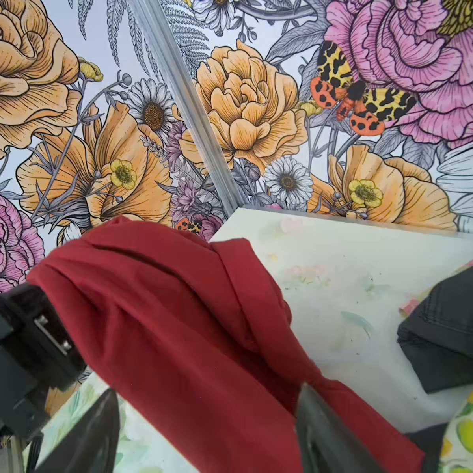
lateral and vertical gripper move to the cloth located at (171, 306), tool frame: 23 millimeters to the left and 27 millimeters down
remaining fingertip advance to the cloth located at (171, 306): 86 millimeters
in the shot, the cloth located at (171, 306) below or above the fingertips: above
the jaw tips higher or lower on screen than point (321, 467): higher
